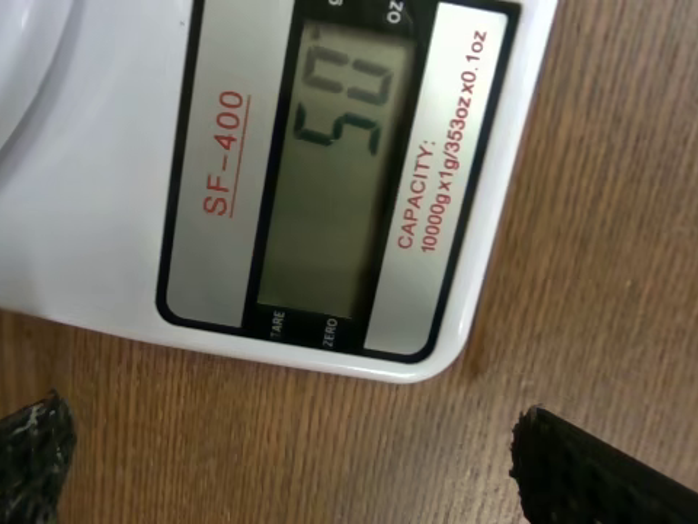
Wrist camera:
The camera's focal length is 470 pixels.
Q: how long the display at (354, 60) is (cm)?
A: Approximately 5.2 cm.
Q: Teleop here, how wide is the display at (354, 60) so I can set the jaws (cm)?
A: Approximately 2.0 cm.
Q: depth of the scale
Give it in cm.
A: Approximately 8.8 cm.
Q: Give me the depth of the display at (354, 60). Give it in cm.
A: Approximately 8.3 cm.
